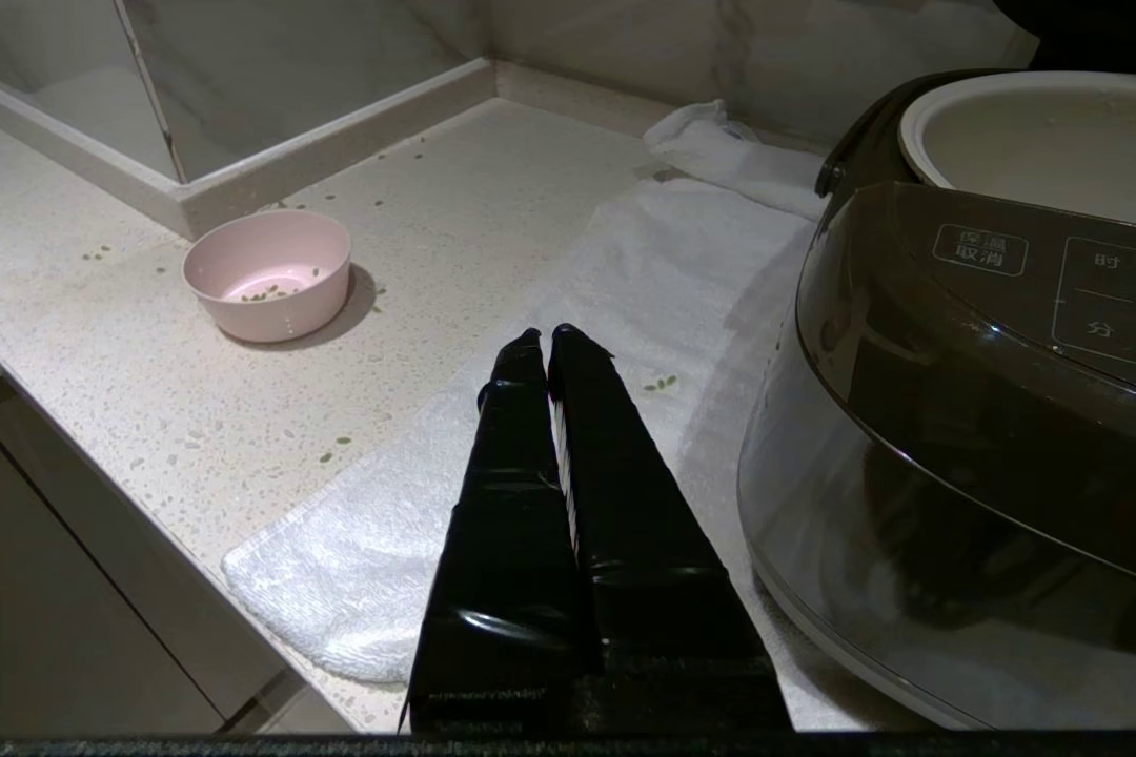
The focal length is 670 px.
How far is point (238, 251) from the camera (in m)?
0.52
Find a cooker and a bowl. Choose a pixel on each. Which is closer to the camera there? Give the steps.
Cooker: pixel (970, 421), depth ≈ 17.4 cm
Bowl: pixel (267, 273), depth ≈ 53.6 cm
Compare the depths: 17.4 < 53.6
Closer: cooker
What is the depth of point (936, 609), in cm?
21.2
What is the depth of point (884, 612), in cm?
22.7
